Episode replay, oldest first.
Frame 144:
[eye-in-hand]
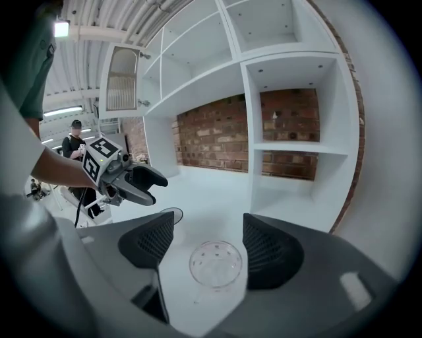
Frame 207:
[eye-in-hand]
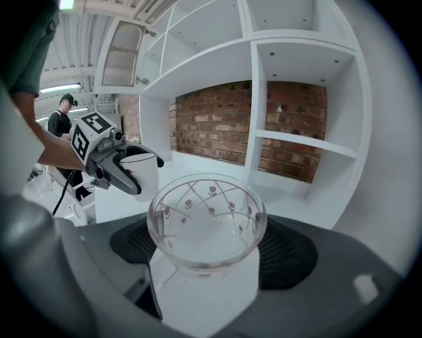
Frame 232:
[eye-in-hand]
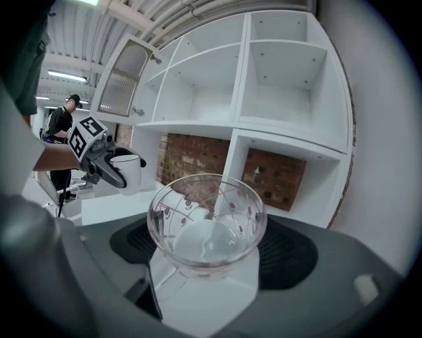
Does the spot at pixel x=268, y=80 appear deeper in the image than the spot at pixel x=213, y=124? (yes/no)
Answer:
yes
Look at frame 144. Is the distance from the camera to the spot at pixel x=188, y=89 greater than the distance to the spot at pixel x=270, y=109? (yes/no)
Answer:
no
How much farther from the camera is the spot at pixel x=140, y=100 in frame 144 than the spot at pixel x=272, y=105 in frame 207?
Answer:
6.7 inches
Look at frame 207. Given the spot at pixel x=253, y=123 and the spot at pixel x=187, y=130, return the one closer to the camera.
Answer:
the spot at pixel x=253, y=123
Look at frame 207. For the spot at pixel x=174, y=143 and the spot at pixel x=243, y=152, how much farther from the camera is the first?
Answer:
~14.2 inches
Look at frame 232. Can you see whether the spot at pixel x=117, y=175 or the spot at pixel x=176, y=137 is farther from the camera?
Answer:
the spot at pixel x=176, y=137
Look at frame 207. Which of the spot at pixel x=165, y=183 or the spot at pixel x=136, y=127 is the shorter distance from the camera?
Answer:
the spot at pixel x=165, y=183
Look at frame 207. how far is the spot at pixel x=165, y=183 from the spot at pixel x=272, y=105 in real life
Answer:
~27.3 inches
